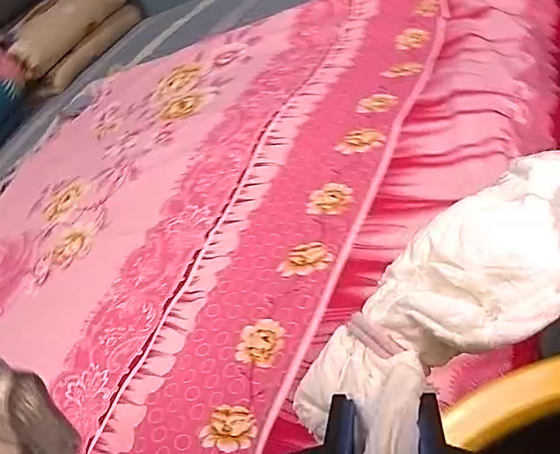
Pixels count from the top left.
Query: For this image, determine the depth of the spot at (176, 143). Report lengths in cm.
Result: 82 cm
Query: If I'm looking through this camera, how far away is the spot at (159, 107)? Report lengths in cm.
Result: 102 cm
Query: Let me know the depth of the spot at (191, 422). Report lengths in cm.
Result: 41 cm
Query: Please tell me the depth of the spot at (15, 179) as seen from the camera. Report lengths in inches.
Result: 45 in
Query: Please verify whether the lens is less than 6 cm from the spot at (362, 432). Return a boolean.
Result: false
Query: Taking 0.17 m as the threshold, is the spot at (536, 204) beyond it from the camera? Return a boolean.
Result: false
